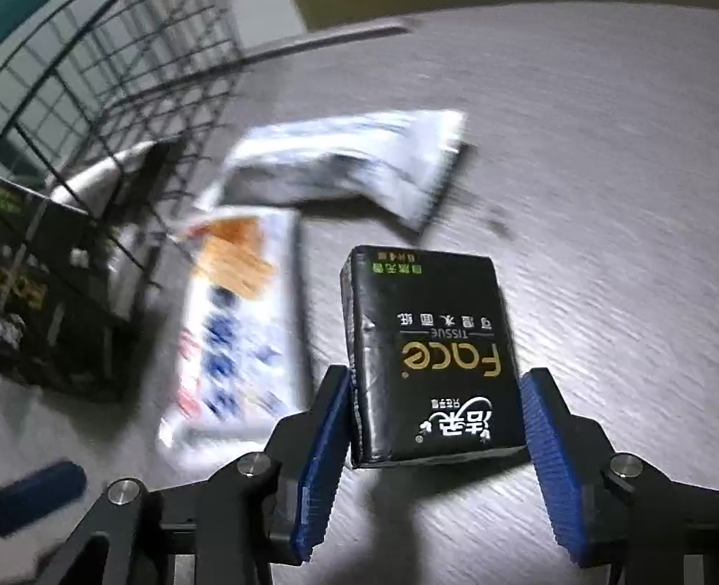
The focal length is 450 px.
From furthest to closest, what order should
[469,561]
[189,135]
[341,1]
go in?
[341,1] > [189,135] > [469,561]

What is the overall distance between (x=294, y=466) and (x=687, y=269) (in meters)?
0.132

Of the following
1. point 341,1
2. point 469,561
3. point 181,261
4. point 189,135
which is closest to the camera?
point 469,561

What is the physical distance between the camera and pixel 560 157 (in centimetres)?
15.7

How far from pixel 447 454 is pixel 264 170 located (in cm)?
12.6

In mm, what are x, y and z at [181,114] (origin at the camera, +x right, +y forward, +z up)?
(-125, 275, 117)

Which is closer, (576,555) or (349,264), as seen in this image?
(576,555)

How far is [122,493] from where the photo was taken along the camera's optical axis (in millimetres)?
74

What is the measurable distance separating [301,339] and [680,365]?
0.123 metres

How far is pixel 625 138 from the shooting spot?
0.493 ft

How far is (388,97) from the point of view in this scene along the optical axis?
20.6 cm

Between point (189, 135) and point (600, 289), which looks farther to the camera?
point (189, 135)

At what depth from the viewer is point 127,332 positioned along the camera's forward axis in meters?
0.193

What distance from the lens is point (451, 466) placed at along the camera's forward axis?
0.405 feet

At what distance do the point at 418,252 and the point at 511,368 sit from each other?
0.042 metres

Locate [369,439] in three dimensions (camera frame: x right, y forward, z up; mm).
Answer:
(1, 104, -35)

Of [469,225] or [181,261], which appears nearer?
[469,225]

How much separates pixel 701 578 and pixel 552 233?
12.5 centimetres

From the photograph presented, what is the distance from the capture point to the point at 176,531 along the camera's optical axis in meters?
0.072

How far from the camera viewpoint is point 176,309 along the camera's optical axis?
7.52 inches

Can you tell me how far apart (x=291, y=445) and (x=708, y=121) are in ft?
0.648

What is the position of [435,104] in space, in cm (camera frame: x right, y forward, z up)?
(3.3, 19.3, 8.6)

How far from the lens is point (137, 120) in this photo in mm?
301
